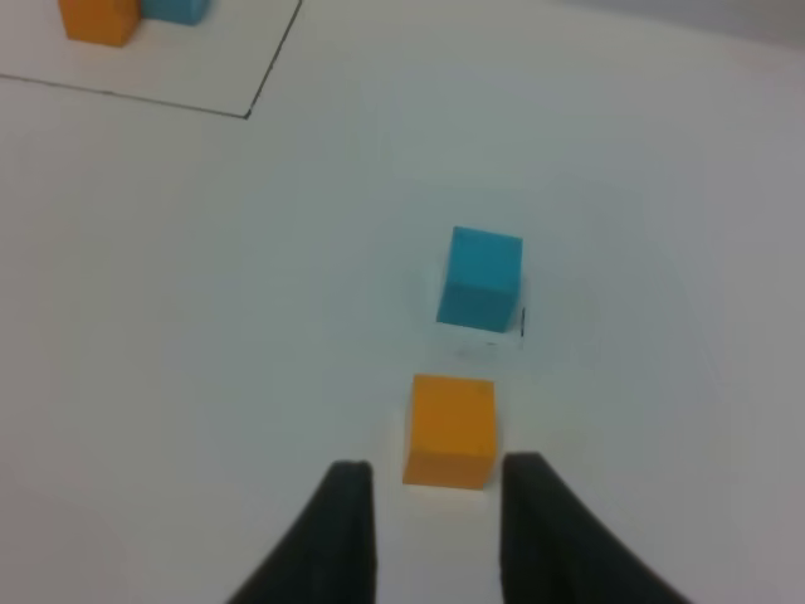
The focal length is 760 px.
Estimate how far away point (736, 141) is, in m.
0.58
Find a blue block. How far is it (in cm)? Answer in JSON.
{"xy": [481, 281], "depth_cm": 41.1}
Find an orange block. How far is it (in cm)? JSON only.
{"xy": [452, 432], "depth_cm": 35.0}
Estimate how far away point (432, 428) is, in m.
0.35
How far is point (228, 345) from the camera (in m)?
0.41
